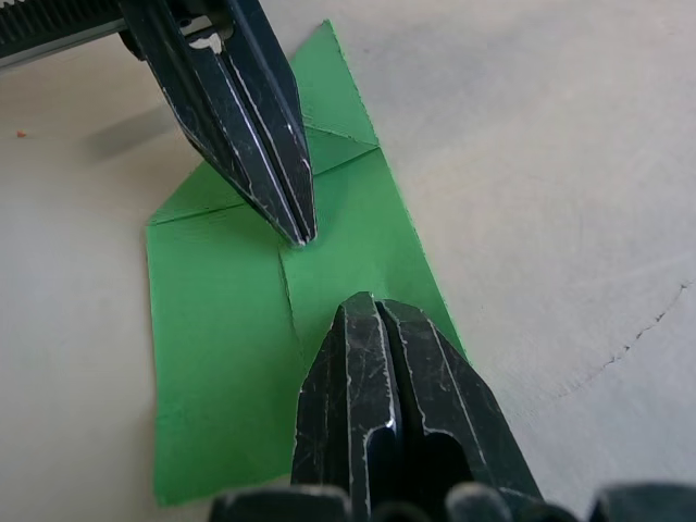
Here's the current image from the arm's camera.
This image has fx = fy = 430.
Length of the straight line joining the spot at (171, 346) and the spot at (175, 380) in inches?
0.4 inches.

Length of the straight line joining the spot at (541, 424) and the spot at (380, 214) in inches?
2.5 inches.

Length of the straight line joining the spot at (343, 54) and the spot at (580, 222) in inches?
3.7 inches.

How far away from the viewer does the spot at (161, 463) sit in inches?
3.8 inches.

